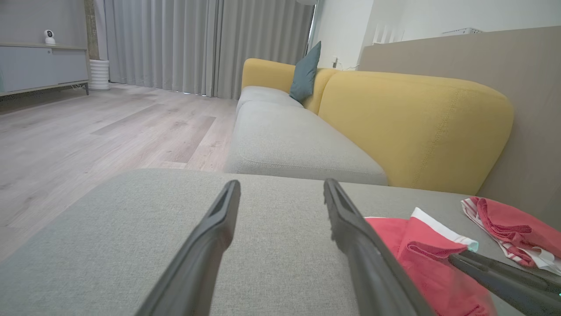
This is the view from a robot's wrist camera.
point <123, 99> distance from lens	238cm
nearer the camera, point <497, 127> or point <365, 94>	point <497, 127>
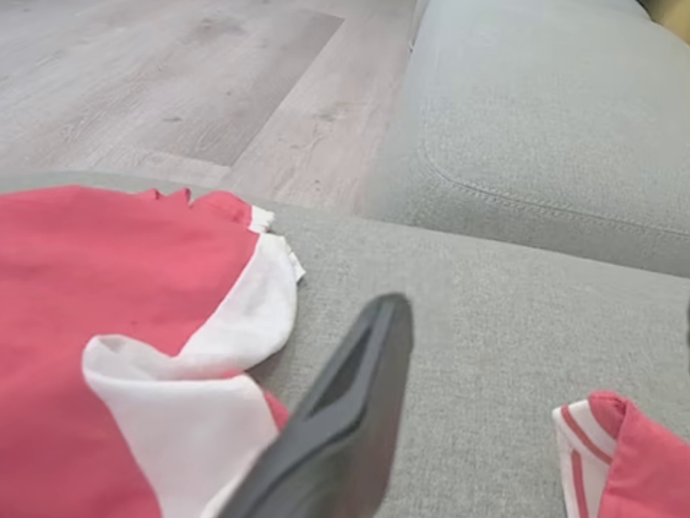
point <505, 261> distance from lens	42cm
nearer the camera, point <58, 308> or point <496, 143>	point <58, 308>
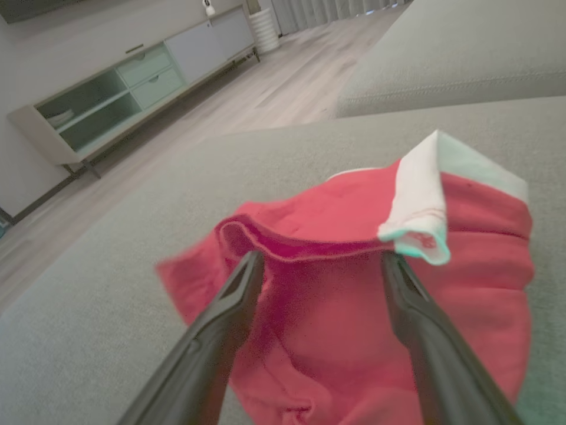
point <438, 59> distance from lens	49cm
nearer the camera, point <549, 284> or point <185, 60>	point <549, 284>
